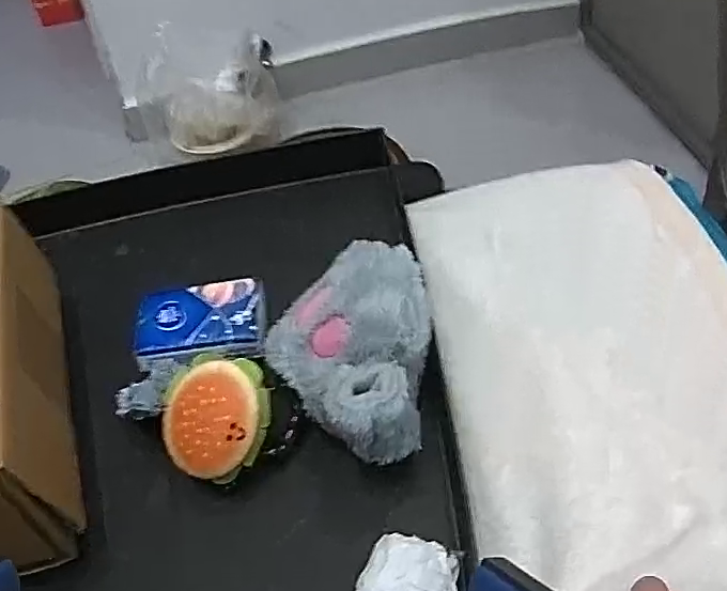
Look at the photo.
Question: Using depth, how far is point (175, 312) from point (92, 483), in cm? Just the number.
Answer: 10.4

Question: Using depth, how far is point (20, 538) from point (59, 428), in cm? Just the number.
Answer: 6.4

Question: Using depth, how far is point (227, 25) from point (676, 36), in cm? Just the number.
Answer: 73.2

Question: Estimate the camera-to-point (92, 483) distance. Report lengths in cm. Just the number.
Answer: 38.8

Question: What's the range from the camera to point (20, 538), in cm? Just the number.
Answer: 31.9

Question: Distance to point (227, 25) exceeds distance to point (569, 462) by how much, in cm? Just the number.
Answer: 90.3

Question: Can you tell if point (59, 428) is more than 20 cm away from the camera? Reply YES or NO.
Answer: YES

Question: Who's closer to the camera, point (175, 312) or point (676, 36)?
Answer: point (175, 312)

